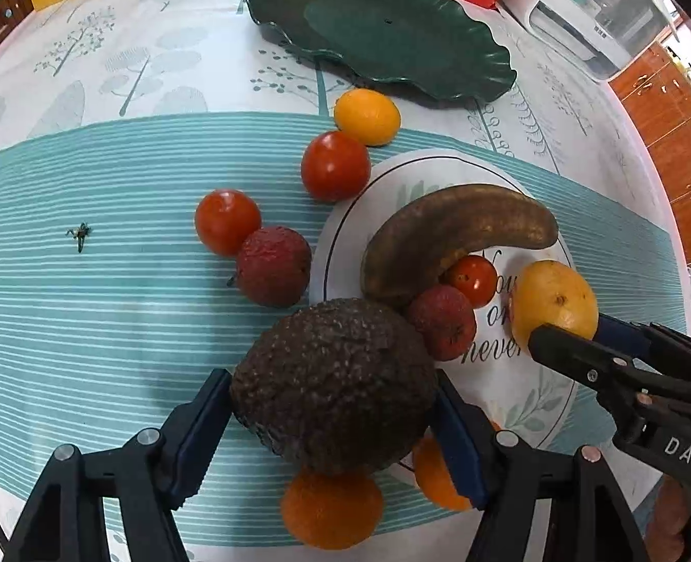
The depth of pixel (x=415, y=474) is 4.8 in.
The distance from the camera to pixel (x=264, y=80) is 6.6 in.
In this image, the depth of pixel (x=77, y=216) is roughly 4.7 in.
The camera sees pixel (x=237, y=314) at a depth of 5.2 in.
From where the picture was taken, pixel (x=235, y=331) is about 5.1 in away.
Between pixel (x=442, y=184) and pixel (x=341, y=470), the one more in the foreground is pixel (x=341, y=470).
